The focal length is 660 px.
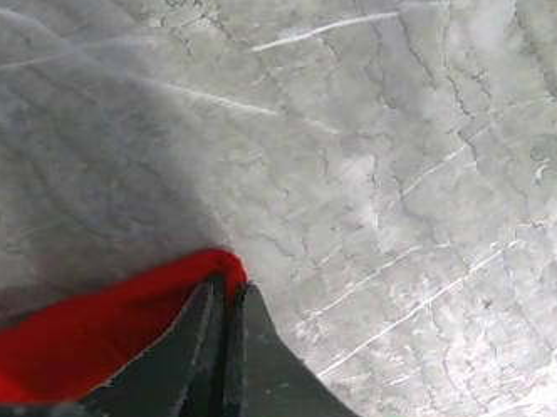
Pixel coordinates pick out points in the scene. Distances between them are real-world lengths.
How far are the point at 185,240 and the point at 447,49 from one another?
70 mm

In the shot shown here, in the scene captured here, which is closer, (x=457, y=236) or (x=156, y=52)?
(x=156, y=52)

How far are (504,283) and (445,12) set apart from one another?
0.306 ft

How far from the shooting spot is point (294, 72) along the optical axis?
0.13 m

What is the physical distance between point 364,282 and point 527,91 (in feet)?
0.20

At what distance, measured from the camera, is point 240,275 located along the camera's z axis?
15.0cm

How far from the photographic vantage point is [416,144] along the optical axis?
0.15m

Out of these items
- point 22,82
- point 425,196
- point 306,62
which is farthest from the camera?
point 425,196

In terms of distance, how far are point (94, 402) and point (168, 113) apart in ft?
0.20

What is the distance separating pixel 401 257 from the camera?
173 mm

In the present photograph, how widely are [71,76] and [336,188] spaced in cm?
6.5

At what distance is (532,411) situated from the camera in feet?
0.82

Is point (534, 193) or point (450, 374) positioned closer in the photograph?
point (534, 193)

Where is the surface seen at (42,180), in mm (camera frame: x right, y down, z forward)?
(-44, -5, 121)

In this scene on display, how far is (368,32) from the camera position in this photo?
0.13 m

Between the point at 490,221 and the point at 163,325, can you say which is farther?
the point at 490,221

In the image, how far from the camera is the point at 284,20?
0.12 meters

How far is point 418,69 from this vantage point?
0.14 metres

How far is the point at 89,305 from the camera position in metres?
0.14

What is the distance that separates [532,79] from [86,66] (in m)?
0.10

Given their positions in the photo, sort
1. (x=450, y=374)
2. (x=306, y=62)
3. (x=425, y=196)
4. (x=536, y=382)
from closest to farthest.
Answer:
(x=306, y=62) < (x=425, y=196) < (x=450, y=374) < (x=536, y=382)

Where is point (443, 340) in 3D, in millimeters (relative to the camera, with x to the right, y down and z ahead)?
(50, 40, 200)

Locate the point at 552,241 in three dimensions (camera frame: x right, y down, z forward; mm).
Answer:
(81, 10, 196)
